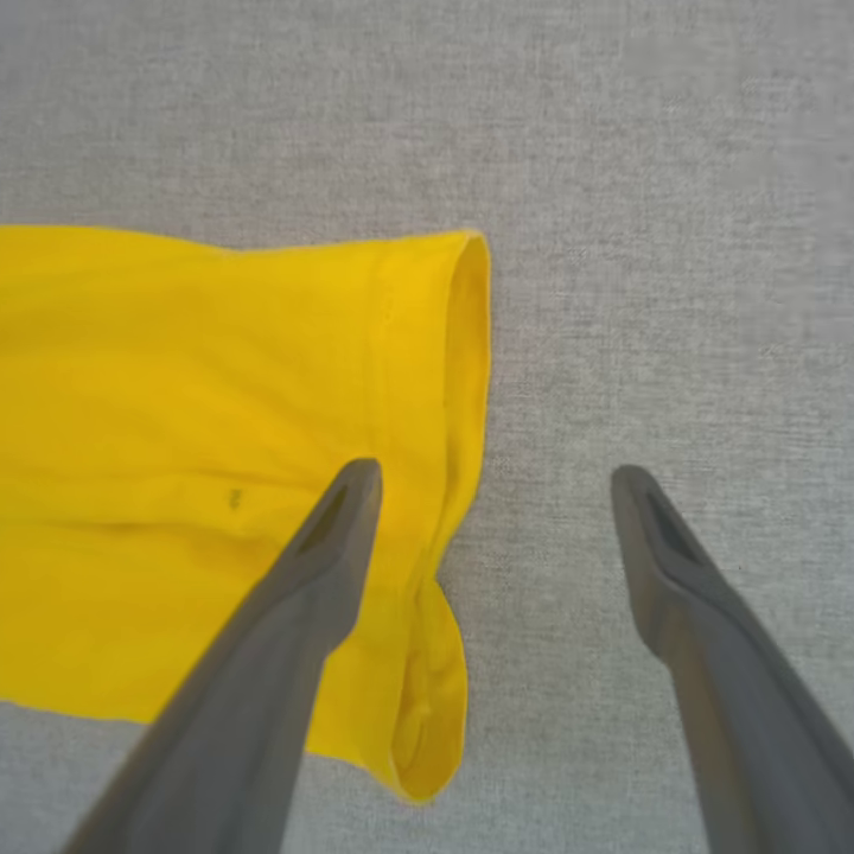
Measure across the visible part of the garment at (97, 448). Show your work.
Physical size: about 12.6 cm
Edge pixels: (92, 716), (102, 230)
Size in pixels = sqrt((102 - 92)^2 + (716 - 230)^2) = 486 px
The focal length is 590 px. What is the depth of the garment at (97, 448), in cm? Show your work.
Depth = focal length * physical size / size in pixels = 590 * 12.6 / 486 = 15.3 cm
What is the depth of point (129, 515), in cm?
14.4
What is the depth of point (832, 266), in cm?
14.4
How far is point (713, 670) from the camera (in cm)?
7.1
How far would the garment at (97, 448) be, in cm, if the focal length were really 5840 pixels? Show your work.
Depth = focal length * physical size / size in pixels = 5840 * 12.6 / 486 = 151.4 cm
